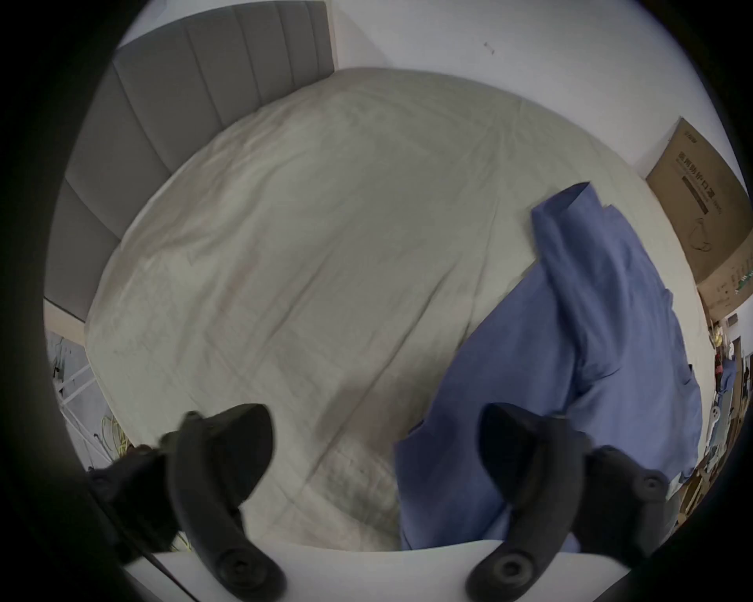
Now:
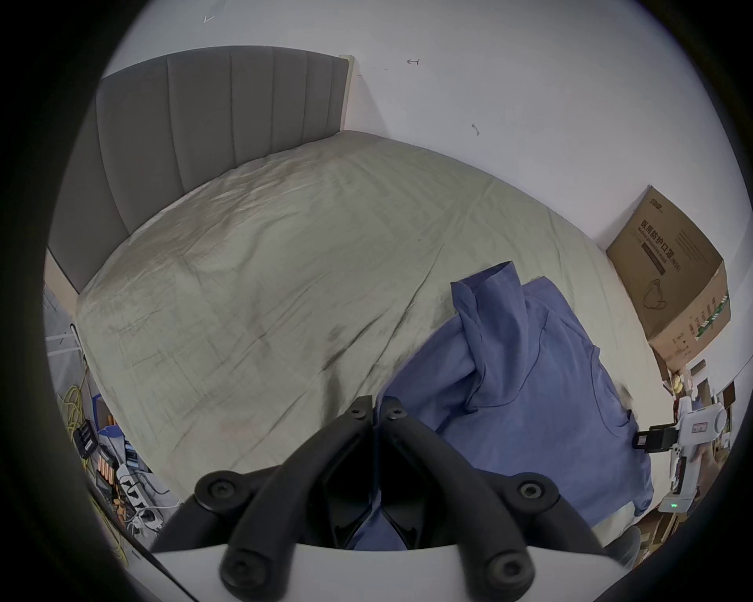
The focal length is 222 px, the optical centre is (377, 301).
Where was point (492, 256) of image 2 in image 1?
[557, 179]
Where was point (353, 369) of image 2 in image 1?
[434, 351]
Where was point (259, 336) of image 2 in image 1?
[284, 324]
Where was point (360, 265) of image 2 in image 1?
[408, 198]
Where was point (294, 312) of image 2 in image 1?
[329, 279]
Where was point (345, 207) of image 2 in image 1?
[367, 134]
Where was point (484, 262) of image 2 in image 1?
[551, 186]
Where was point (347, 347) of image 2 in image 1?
[418, 319]
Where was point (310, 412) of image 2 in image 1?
[379, 428]
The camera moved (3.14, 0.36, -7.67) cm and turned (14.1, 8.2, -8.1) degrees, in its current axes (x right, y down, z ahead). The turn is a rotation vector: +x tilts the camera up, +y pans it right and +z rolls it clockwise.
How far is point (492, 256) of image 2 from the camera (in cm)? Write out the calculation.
Match in image 1: (557, 179)
Lens distortion: too large to triangulate
Estimated depth ~ 36.7 cm
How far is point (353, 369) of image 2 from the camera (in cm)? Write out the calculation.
Match in image 1: (434, 351)
Lens distortion: small
Without the rotation = (434, 351) rotated by (-14.1, -8.2, 8.1) degrees = (393, 417)
Parallax in y = 417 - 369 = 48 px
Pixels from centre = 417 - 301 = 116 px
Depth = (focal length * move down - pixels from centre * move ahead) / parallax = (222 * 0.36 - 116 * (-7.67)) / 48 = (79.92 - (-889.72)) / 48 = 969.64 / 48 = 20.2 cm
